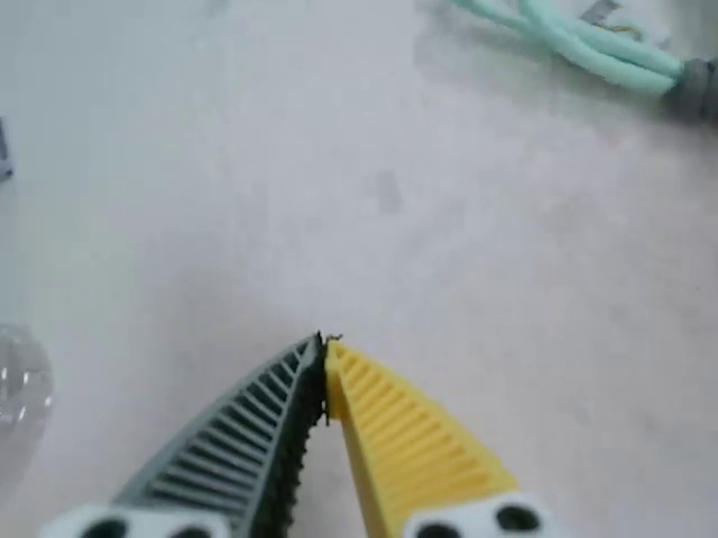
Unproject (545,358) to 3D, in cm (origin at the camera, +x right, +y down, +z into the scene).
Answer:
(5.7, 2.7, 15.4)

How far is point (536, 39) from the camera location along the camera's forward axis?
0.624 feet

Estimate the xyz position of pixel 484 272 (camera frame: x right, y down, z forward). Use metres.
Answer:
(0.041, 0.001, 0.168)

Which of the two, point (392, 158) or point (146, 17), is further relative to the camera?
point (146, 17)

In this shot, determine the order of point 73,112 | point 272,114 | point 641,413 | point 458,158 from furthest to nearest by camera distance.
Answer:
1. point 73,112
2. point 272,114
3. point 458,158
4. point 641,413

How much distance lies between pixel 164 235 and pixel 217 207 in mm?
26

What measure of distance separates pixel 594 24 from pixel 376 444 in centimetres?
17.1

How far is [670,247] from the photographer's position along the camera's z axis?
0.504ft

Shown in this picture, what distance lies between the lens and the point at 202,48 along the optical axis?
9.64 inches

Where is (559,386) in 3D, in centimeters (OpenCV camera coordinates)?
(5.9, 3.4, 15.1)

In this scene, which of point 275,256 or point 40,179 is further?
point 40,179

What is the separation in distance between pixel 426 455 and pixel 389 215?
10.7cm

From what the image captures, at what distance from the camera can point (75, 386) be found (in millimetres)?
204

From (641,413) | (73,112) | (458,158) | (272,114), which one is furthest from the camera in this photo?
(73,112)

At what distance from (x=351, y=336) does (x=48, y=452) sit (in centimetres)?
13.0

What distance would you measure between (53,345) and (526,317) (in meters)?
0.190

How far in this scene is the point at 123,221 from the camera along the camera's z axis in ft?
0.737

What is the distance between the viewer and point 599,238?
16.1 cm

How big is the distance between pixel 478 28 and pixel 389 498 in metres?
0.181

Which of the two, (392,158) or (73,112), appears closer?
(392,158)

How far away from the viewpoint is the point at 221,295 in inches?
7.75

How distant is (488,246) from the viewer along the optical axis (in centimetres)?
17.1

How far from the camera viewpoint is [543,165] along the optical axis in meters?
0.174
